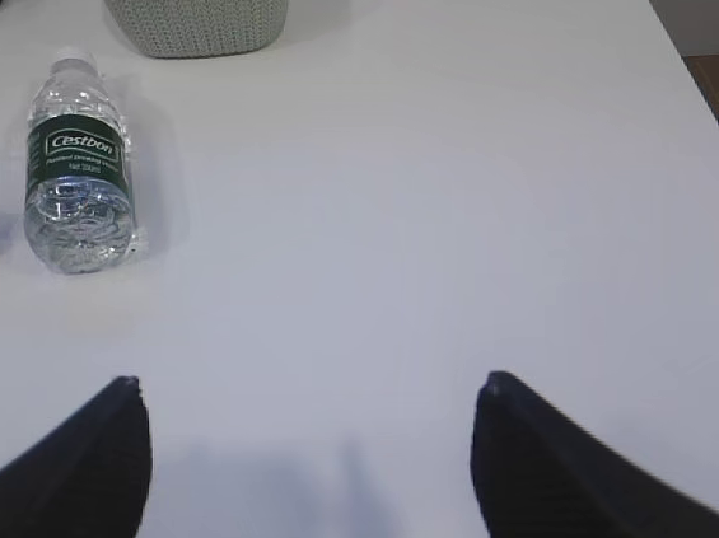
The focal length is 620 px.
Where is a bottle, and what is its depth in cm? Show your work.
Pixel: (76, 162)
Edges: (27, 171), (129, 156)
Size in pixels = sqrt((129 - 27)^2 + (171 - 156)^2) = 103 px
True size ≈ 6.3 cm
Distance = focal length * true size / size in pixels = 620 * 6.3 / 103 = 37.9 cm
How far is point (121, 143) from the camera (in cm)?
41.3
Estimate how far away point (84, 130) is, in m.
0.387
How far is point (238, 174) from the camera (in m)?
0.434
